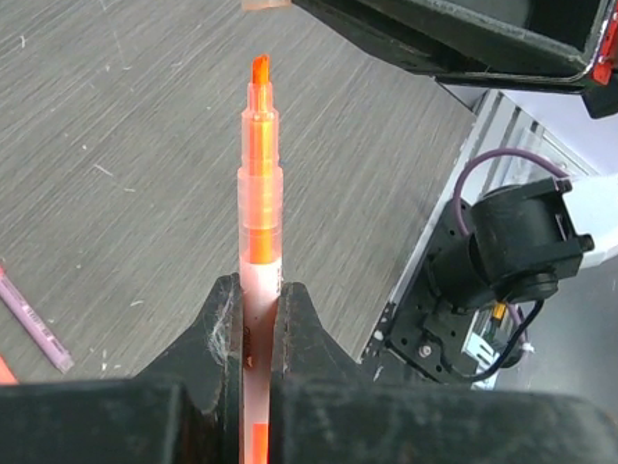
Question: Camera-to-pixel (15, 341) range? Measure in m. Return JSON.
Answer: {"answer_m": 0.350}

Question: Between pixel (346, 134) and pixel (567, 159), what's the distance? Measure in m. Return JSON.
Answer: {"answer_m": 0.331}

Question: Ranking pixel (203, 134) and pixel (346, 134) by distance from the camera, which comes out farther? Return JSON.
Answer: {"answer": "pixel (346, 134)"}

Question: Give the depth of pixel (567, 159) relative to the camera. Measure in m. Return JSON.
Answer: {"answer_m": 0.726}

Question: In the actual world, pixel (460, 184) is how far from pixel (21, 107)? Measure in m. Return JSON.
Answer: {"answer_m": 0.426}

Question: Tell me how far into the scene pixel (460, 184) sits, measured from the camera. Measure in m. Return JSON.
Answer: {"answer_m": 0.584}

Question: Of pixel (21, 107) and pixel (374, 139), which sits deeper in the scene? Return JSON.
Answer: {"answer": "pixel (374, 139)"}

